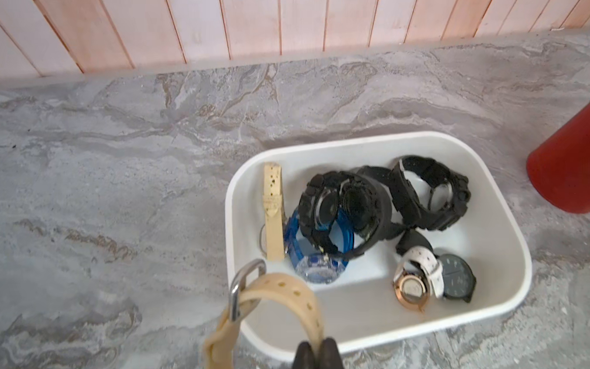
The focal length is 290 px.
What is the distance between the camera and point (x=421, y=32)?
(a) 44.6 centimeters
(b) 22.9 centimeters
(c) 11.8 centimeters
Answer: a
